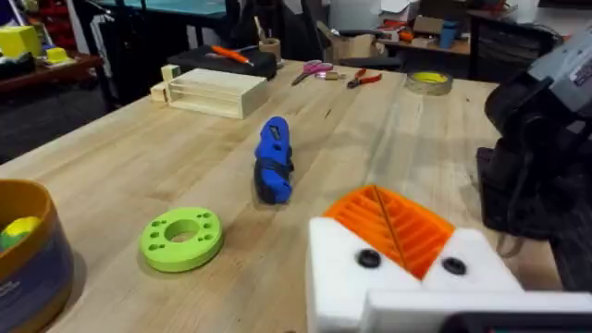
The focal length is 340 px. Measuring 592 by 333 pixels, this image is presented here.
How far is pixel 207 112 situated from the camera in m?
0.70

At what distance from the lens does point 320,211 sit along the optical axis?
1.431 feet

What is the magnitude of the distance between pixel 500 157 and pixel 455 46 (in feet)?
5.88

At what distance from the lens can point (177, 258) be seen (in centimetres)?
34.4

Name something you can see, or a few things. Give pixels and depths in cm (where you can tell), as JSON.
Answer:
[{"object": "lime-green ring", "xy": [181, 239]}, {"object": "blue screwdriver", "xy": [275, 166], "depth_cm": 45.6}, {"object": "pale wooden tray", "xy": [213, 91], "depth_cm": 68.3}]

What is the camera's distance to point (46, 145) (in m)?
0.58

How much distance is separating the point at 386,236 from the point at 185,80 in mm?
677

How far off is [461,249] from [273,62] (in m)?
0.81

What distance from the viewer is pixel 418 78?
800 millimetres

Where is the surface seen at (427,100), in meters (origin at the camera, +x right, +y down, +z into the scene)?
(0.299, -0.155, 0.749)

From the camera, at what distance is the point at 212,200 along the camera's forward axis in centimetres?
45.5

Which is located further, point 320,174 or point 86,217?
point 320,174

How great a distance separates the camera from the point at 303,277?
13.74 inches

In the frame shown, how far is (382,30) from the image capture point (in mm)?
1872

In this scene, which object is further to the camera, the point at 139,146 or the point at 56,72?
the point at 56,72

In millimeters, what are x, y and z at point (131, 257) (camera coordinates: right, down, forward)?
(-178, 96, 371)

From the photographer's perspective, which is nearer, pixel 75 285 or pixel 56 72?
pixel 75 285

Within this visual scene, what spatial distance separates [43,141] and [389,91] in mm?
2642
